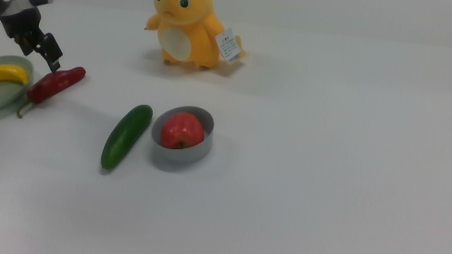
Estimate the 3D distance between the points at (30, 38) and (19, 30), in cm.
3.9
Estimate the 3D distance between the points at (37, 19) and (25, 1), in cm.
7.1
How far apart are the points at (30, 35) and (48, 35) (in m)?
0.041
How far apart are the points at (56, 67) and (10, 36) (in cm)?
12.7
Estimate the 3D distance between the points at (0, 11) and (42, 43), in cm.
15.5
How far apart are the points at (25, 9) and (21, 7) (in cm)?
2.9
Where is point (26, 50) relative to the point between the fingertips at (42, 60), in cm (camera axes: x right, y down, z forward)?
-3.8, -2.2, 1.2
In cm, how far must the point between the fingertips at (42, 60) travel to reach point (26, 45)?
4.9
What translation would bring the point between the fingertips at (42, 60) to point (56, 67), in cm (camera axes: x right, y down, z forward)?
4.1, 1.3, -3.6
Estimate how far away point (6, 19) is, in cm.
107.9
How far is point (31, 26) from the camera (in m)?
1.106
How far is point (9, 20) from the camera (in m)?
1.079
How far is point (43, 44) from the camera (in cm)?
110.5
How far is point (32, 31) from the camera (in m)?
1.113
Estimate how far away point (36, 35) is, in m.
1.120
